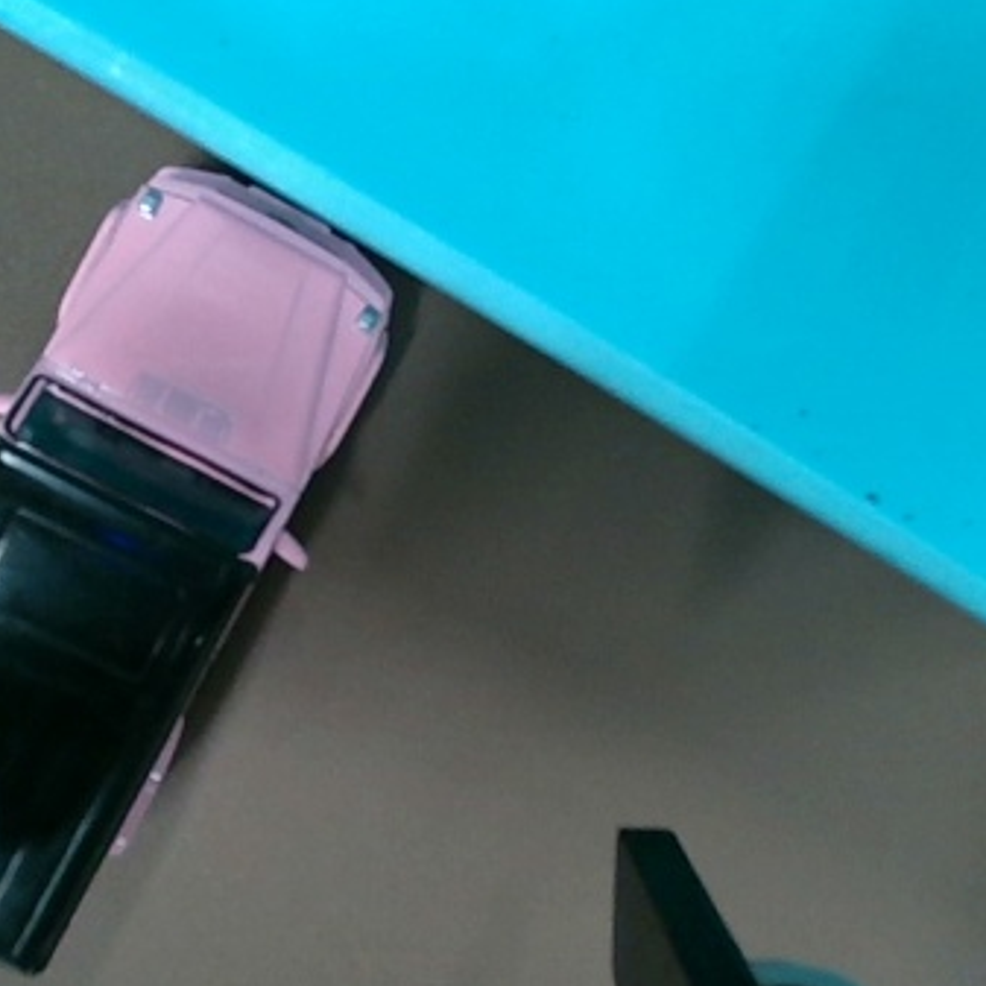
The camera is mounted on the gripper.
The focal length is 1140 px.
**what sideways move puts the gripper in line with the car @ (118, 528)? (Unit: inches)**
Looks like 1.0 inches to the left.

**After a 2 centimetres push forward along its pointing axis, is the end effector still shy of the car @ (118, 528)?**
No.

